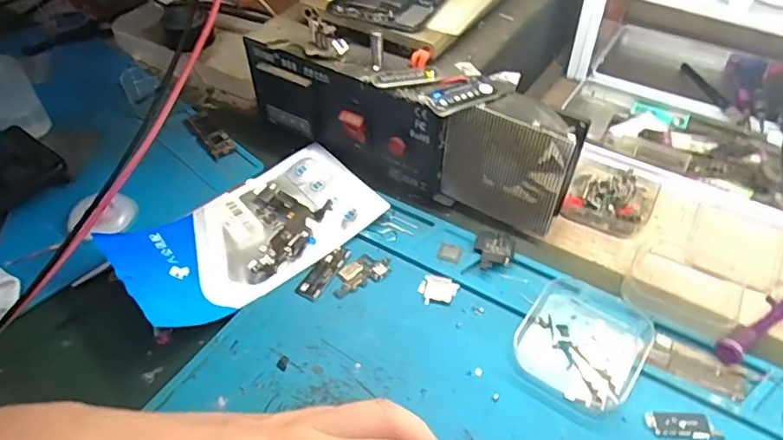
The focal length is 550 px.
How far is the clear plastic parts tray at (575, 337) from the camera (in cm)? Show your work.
Opposite edges: (528, 311), (637, 380)
True size: about 7.2 cm
Size in the image = sqrt((637 - 528)^2 + (380 - 311)^2) = 129 px
Distance from the camera = focal length * true size / size in the image = 550 * 7.2 / 129 = 30.7 cm
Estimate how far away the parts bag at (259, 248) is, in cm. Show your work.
Opposite edges: (128, 295), (374, 190)
True size: about 17.4 cm
Size in the image = sqrt((374 - 128)^2 + (295 - 190)^2) = 267 px
Distance from the camera = focal length * true size / size in the image = 550 * 17.4 / 267 = 35.8 cm
